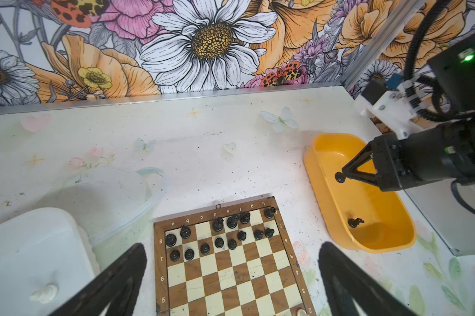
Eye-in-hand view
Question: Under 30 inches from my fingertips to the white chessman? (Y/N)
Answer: Y

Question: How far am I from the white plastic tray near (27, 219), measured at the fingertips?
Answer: Roughly 12.8 inches.

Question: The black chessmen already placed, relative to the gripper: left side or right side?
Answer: Left, as far as I can tell.

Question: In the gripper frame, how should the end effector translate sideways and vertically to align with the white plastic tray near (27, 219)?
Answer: It's 11.2 inches left and 4.0 inches down in the gripper's frame.

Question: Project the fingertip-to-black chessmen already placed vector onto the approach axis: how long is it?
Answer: Around 5.9 inches to go.

